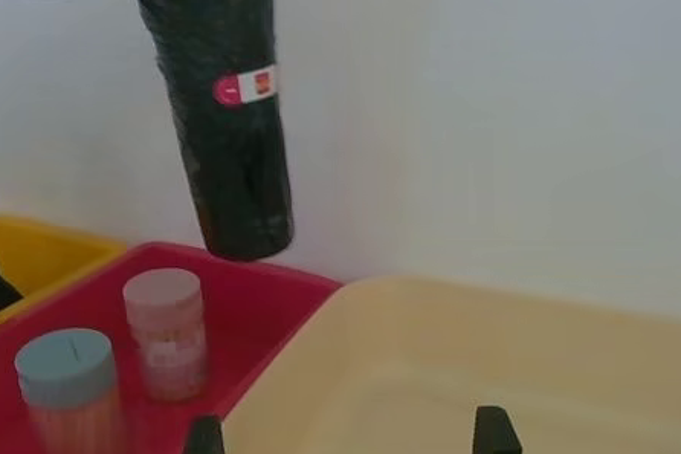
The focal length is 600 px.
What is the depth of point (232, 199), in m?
0.225
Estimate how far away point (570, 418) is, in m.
0.399
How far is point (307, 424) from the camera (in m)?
0.374
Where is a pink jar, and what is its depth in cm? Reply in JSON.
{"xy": [164, 298], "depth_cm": 37.7}
